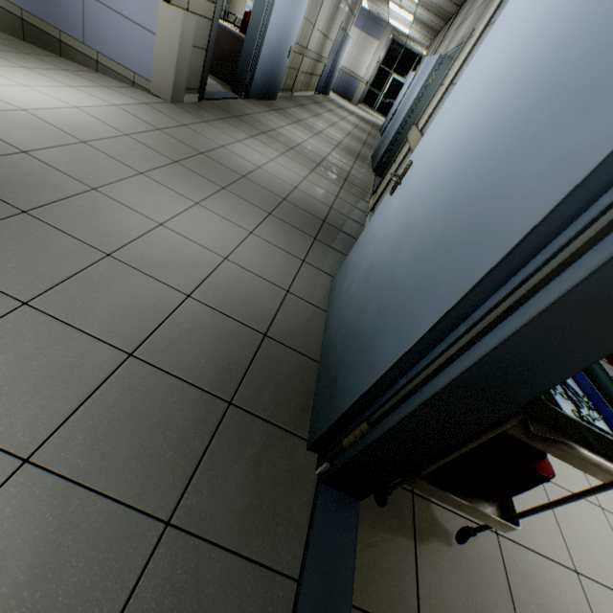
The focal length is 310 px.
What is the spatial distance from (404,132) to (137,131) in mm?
4567

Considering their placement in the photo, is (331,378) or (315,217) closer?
(331,378)

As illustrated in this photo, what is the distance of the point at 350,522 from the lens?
4.14 feet

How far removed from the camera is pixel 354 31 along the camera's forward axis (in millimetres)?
14156

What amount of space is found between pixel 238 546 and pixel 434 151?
1880 mm

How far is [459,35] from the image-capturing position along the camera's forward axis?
183 inches

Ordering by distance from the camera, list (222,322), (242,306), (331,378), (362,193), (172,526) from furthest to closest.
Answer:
1. (362,193)
2. (242,306)
3. (222,322)
4. (331,378)
5. (172,526)

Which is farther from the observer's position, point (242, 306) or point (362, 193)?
point (362, 193)

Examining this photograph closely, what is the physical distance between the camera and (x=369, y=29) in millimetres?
14008

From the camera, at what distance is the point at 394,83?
56.9ft

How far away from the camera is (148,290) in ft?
5.56

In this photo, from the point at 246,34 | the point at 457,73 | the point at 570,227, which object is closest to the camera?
the point at 570,227

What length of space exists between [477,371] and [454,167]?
84 centimetres

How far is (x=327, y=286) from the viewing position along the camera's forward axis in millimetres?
2502

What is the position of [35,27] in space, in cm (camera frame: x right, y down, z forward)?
(-341, -351, 386)

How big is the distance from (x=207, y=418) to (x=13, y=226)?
1456mm

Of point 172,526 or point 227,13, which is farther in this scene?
point 227,13

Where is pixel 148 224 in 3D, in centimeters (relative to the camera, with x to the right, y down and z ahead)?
(-108, -56, 209)

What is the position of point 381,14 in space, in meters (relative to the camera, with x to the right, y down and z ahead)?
(3.11, -12.06, 12.67)

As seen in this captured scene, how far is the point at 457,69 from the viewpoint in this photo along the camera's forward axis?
3.11 m

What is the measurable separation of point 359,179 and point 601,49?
500 centimetres

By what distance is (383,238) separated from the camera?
5.51 feet

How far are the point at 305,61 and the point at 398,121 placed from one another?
4.43 m
